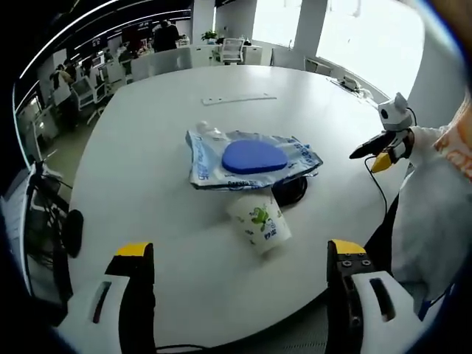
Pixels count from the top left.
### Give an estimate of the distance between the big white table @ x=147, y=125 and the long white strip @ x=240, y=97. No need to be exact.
Approx. 0.34 metres

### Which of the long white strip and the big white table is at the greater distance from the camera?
The long white strip

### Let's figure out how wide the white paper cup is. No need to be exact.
Approx. 0.06 metres

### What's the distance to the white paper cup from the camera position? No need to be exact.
Approx. 0.19 metres

